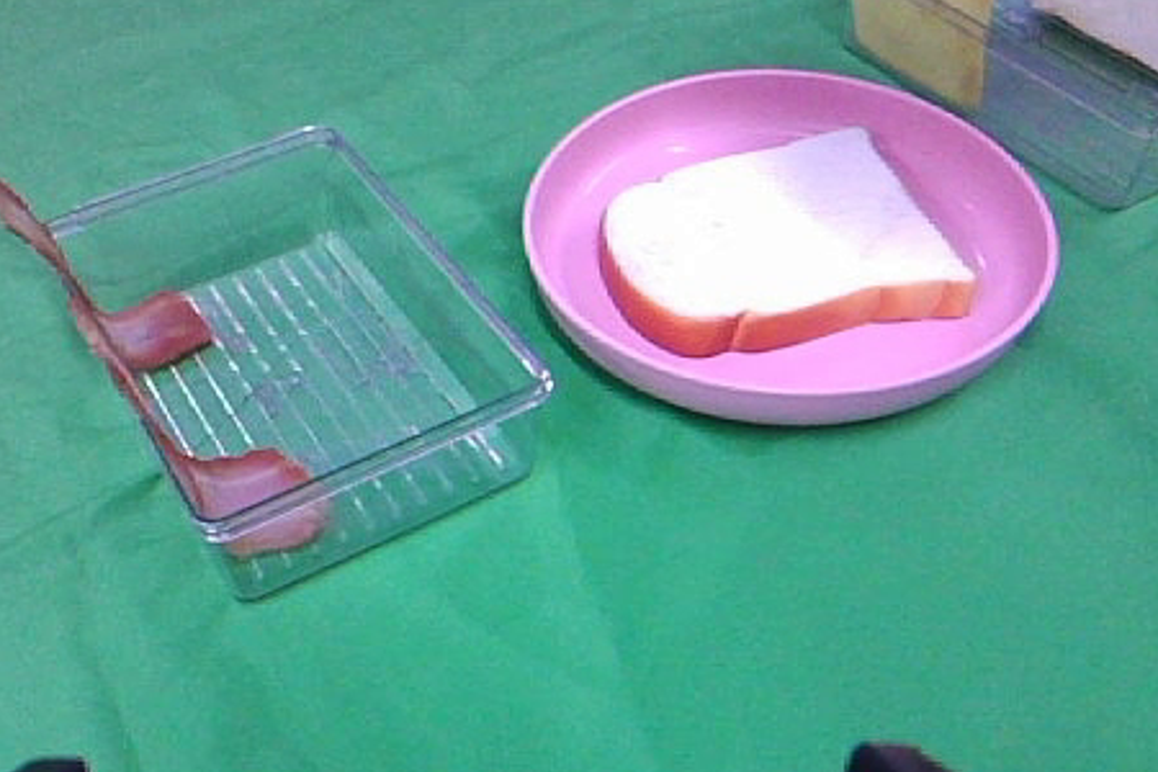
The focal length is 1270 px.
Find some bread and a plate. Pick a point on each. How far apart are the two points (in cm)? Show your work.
Bread: pixel (791, 243), depth ≈ 51.4 cm
Plate: pixel (979, 196), depth ≈ 53.9 cm
Difference across the image ≈ 8.9 cm
Depth difference = 53.9 - 51.4 = 2.5 cm
Straight-line distance = sqrt(difference across the image^2 + depth difference^2) = sqrt(8.9^2 + 2.5^2) = 9.2 cm
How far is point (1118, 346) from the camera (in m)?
0.50
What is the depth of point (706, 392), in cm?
47.2
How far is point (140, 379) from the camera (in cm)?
52.4
